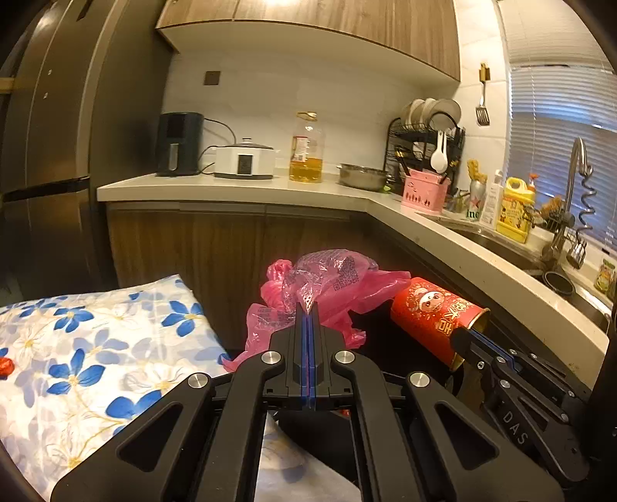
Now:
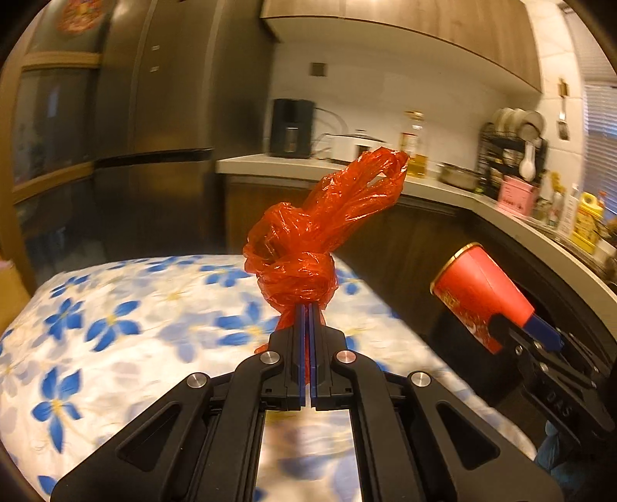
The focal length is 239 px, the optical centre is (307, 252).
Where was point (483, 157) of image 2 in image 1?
[391, 153]
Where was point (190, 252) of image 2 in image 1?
[82, 287]
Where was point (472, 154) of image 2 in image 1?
[379, 152]
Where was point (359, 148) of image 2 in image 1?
[241, 157]
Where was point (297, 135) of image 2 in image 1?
[177, 152]
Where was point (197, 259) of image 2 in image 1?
[59, 301]
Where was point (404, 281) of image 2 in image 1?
hidden
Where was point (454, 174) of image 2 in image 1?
[353, 174]
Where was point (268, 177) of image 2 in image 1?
[142, 201]
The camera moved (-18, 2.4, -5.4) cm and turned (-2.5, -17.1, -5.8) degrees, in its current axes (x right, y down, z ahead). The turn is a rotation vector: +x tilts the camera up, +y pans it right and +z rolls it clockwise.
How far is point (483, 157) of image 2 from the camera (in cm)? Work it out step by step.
In image 1: (391, 153)
Lens distortion: too large to triangulate
Depth ≈ 108.7 cm
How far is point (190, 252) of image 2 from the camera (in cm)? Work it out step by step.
In image 1: (82, 287)
Lens distortion: too large to triangulate
Depth ≈ 86.9 cm
